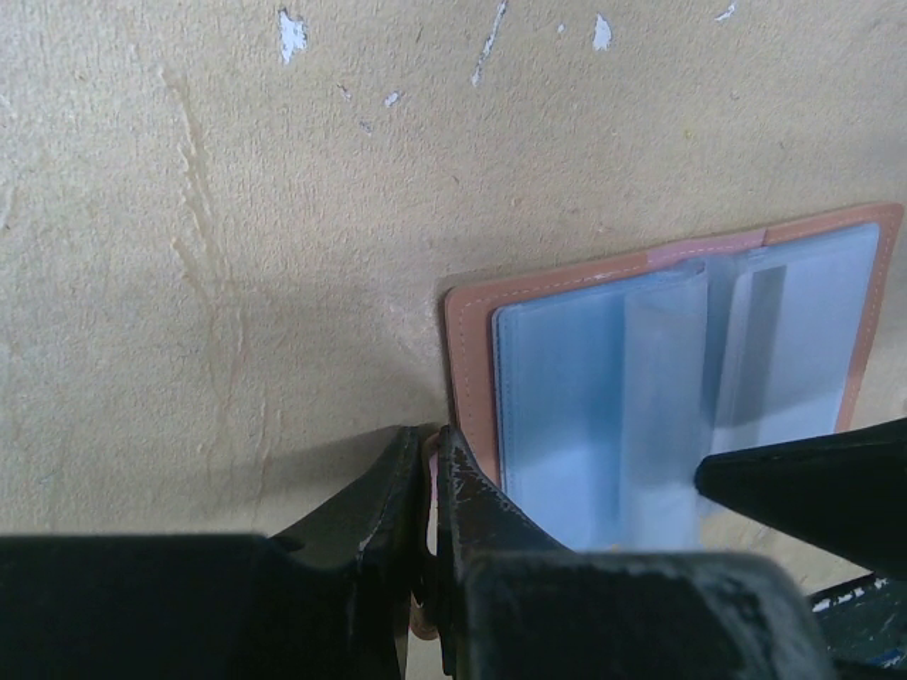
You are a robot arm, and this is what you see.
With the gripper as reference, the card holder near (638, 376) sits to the right.
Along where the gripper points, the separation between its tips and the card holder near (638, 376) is 2 cm.
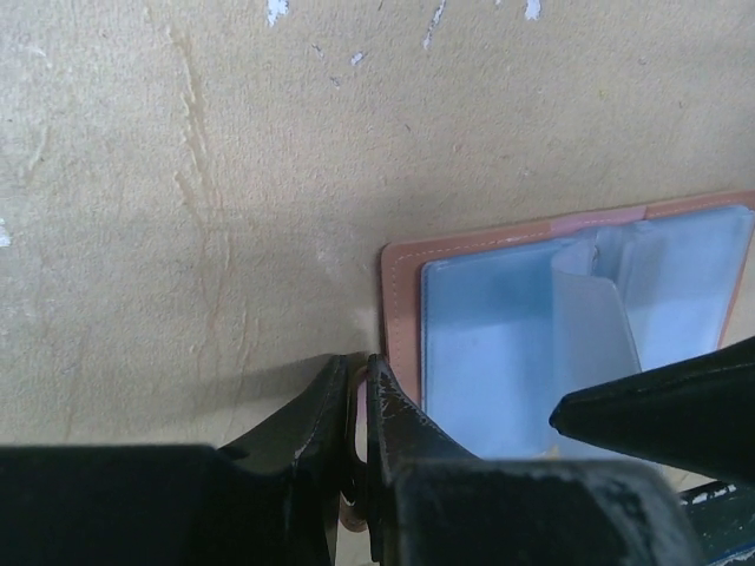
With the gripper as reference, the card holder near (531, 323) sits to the right.
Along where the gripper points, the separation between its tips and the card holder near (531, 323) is 2 cm.
